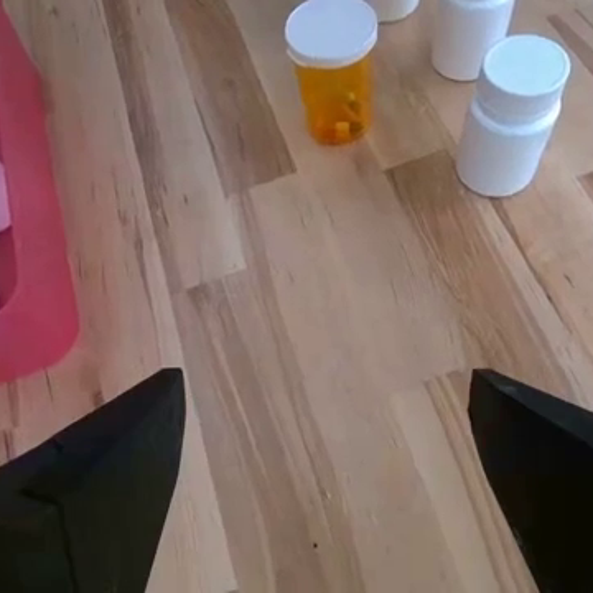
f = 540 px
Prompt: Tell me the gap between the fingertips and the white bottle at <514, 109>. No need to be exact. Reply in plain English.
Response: It's 177mm.

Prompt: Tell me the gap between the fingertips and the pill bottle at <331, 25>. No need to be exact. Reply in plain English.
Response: It's 211mm.

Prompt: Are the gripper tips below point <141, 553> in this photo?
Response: No.

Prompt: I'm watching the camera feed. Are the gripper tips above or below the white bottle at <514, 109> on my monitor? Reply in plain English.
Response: In the camera image, the gripper tips are below the white bottle at <514, 109>.

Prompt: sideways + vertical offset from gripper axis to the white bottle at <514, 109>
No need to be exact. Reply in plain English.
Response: It's 87mm right and 51mm up in the gripper's frame.

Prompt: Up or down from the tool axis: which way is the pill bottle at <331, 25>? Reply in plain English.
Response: In the gripper's own frame, the vertical direction toward the pill bottle at <331, 25> is up.

